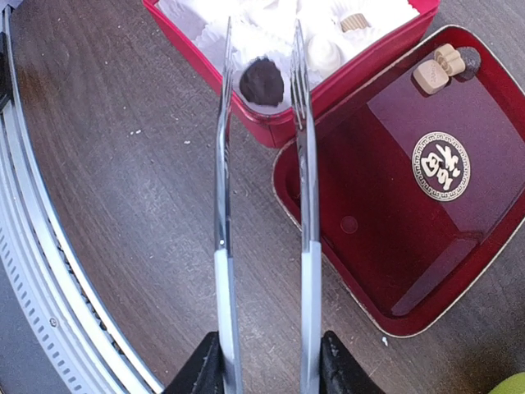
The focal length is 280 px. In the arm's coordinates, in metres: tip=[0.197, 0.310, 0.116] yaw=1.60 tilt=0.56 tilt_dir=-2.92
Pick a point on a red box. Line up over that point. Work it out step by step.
Red box: pixel (272, 130)
Going straight down, the gripper lands at: (288, 289)
Offset right in the picture ≈ -0.005 m
Offset up in the picture ≈ 0.102 m
Picture right, in the arm's axes = (cos(yaw), sin(yaw)) = (cos(1.60), sin(1.60)) = (-0.029, 1.000)
Picture up, in the arm's axes = (-sin(yaw), cos(yaw)) = (-1.000, -0.029)
Move = offset right × picture right + offset up × picture up = -0.005 × (-0.029, 1.000) + 0.102 × (-1.000, -0.029) = (-0.102, -0.008) m
Target = tip + move = (0.197, 0.310) + (-0.102, -0.008) = (0.095, 0.302) m
Length of the move = √((-0.102)² + (-0.008)²) = 0.102 m
Lined up already (within 0.02 m)? 0.102 ≥ 0.02, so no
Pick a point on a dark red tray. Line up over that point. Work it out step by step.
Dark red tray: pixel (408, 249)
Going straight down, the gripper lands at: (288, 289)
Offset right in the picture ≈ 0.092 m
Offset up in the picture ≈ 0.025 m
Picture right, in the arm's axes = (cos(yaw), sin(yaw)) = (cos(1.60), sin(1.60)) = (-0.029, 1.000)
Picture up, in the arm's axes = (-sin(yaw), cos(yaw)) = (-1.000, -0.029)
Move = offset right × picture right + offset up × picture up = 0.092 × (-0.029, 1.000) + 0.025 × (-1.000, -0.029) = (-0.028, 0.091) m
Target = tip + move = (0.197, 0.310) + (-0.028, 0.091) = (0.169, 0.401) m
Length of the move = √((-0.028)² + 0.091²) = 0.095 m
Lined up already (within 0.02 m)? 0.095 ≥ 0.02, so no
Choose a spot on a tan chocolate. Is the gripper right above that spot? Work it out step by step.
Tan chocolate: pixel (431, 77)
Going straight down, the gripper lands at: (288, 289)
Offset right in the picture ≈ 0.124 m
Offset up in the picture ≈ 0.159 m
Picture right, in the arm's axes = (cos(yaw), sin(yaw)) = (cos(1.60), sin(1.60)) = (-0.029, 1.000)
Picture up, in the arm's axes = (-sin(yaw), cos(yaw)) = (-1.000, -0.029)
Move = offset right × picture right + offset up × picture up = 0.124 × (-0.029, 1.000) + 0.159 × (-1.000, -0.029) = (-0.163, 0.119) m
Target = tip + move = (0.197, 0.310) + (-0.163, 0.119) = (0.034, 0.429) m
Length of the move = √((-0.163)² + 0.119²) = 0.202 m
Lined up (within 0.02 m)? 0.202 ≥ 0.02, so no
